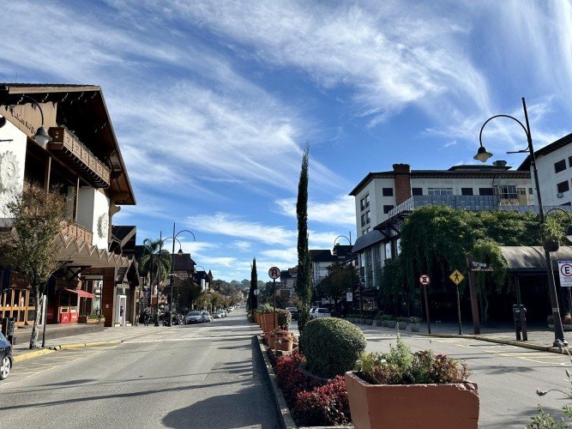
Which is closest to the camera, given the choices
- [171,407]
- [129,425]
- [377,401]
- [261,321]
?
[377,401]

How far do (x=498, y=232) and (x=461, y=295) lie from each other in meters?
5.81

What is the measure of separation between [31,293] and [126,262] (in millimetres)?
6507

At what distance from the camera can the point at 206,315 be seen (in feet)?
188

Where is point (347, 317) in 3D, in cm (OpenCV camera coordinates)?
(624, 1045, 4757)

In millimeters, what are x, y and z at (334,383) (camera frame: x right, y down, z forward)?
(745, 2587, 7180)

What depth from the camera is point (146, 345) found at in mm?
22320

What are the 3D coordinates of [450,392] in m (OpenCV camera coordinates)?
(1.61, 1.74, 4.62)

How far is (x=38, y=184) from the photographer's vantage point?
26.0 meters

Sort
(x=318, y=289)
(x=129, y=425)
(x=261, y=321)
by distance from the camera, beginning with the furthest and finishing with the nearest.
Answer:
1. (x=318, y=289)
2. (x=261, y=321)
3. (x=129, y=425)

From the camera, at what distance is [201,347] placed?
2044 centimetres

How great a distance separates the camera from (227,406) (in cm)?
860

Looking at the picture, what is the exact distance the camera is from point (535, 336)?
2168cm

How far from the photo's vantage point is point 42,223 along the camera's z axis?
18.1 meters

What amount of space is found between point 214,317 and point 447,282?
49602mm

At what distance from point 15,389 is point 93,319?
1097 inches

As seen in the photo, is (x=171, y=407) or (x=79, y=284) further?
(x=79, y=284)

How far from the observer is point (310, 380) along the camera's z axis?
8.36 m

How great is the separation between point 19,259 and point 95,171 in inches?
508

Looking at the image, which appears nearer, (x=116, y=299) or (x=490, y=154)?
(x=490, y=154)

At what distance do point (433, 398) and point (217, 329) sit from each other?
3405 centimetres

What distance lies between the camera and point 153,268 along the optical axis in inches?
2555

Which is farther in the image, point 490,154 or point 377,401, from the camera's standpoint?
point 490,154
